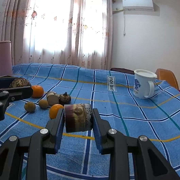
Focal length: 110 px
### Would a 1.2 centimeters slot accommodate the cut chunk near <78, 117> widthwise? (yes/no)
No.

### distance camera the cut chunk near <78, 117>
103 millimeters.

